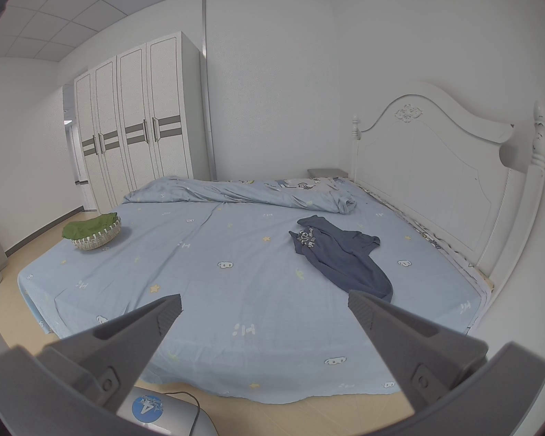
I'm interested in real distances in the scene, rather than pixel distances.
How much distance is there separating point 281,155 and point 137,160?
162.5cm

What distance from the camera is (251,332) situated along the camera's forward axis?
0.356 metres

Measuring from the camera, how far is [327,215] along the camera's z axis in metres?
0.902

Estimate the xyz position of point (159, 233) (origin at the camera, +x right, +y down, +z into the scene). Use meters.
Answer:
(-0.531, 0.081, 0.749)

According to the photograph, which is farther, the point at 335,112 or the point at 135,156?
the point at 335,112

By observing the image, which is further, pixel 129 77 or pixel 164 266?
pixel 129 77

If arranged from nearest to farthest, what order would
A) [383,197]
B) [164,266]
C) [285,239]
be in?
[164,266], [285,239], [383,197]

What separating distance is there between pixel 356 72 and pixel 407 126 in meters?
0.939

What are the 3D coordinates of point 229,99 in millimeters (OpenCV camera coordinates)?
(-482, -1345, 1751)

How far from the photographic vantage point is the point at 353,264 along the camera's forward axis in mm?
540

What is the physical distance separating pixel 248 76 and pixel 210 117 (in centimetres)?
64.2

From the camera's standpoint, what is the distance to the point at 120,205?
112.5cm

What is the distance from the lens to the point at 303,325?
0.374 meters

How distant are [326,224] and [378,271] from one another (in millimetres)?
287

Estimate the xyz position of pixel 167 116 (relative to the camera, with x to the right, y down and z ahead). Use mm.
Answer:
(-978, -953, 1354)

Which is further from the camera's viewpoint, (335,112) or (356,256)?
(335,112)

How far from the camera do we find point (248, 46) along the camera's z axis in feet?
4.848

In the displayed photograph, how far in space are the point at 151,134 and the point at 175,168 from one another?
43.4 cm

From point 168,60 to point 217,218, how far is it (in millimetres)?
1608

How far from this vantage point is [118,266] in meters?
0.518

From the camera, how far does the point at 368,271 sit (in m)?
0.508

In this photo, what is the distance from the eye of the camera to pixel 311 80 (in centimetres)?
166.3

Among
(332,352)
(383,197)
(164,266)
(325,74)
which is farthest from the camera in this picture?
(325,74)
